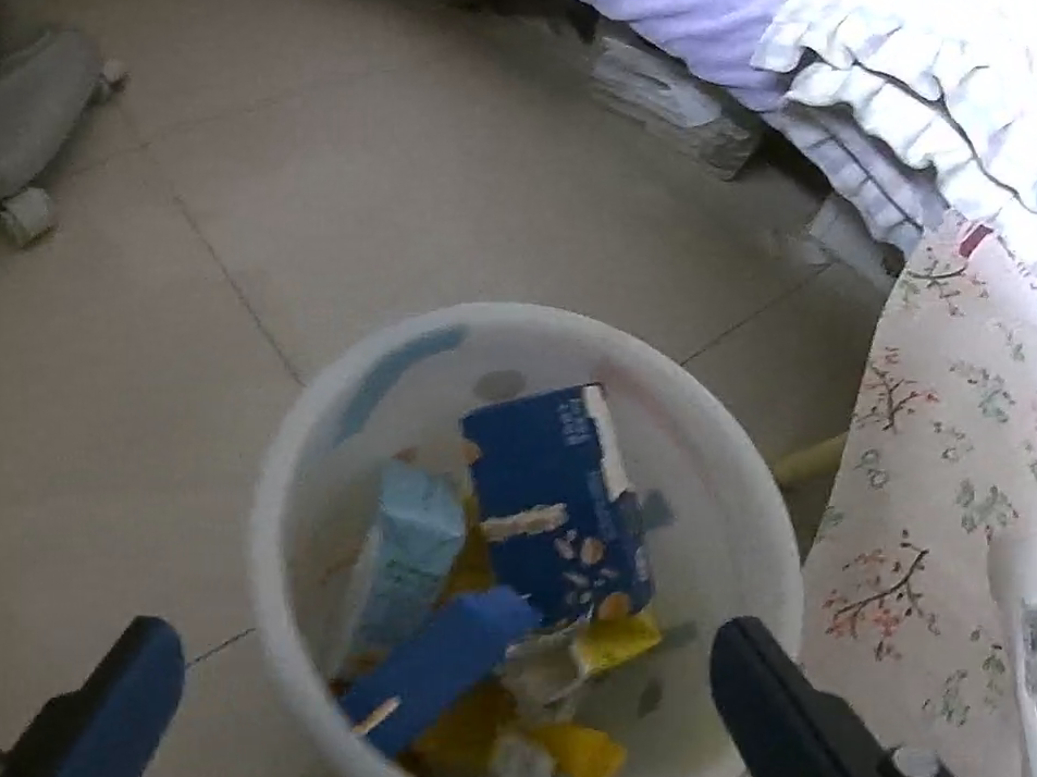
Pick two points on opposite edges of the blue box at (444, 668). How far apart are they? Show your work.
Physical size ~ 2.1 cm
Edges: (416, 636), (466, 692)
Size in the image = sqrt((466 - 416)**2 + (692 - 636)**2) = 75 px
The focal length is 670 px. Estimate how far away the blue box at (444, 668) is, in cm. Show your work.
Distance = focal length * physical size / size in the image = 670 * 2.1 / 75 = 18.8 cm
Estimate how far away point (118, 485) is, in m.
0.50
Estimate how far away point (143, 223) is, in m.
0.64
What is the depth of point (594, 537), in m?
0.24
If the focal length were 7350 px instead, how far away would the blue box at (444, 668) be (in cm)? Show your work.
Distance = focal length * physical size / size in the image = 7350 * 2.1 / 75 = 205.8 cm
